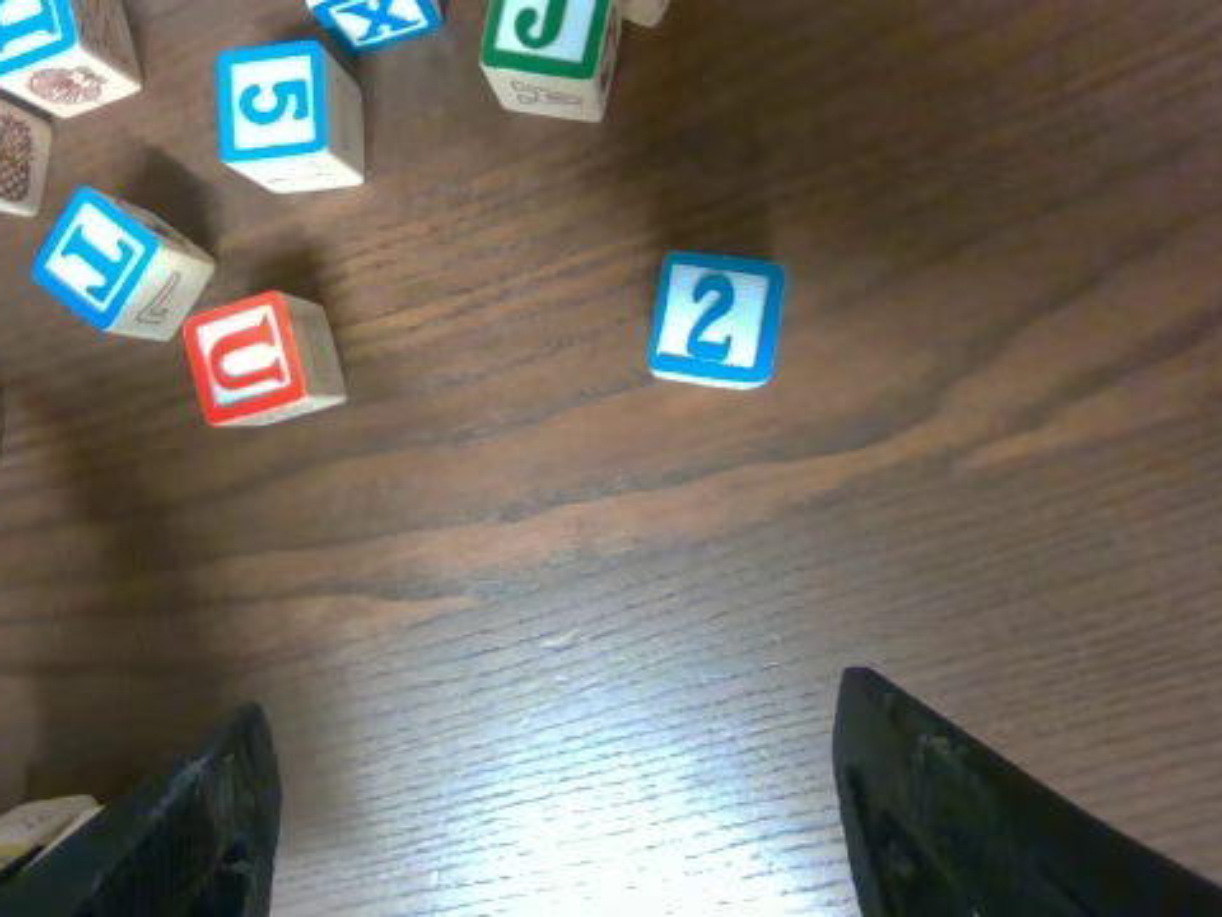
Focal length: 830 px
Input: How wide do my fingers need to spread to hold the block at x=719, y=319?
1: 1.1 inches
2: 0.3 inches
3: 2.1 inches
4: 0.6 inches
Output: 1
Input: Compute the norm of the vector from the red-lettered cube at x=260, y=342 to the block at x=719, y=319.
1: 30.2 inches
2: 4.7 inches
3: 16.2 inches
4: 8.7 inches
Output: 2
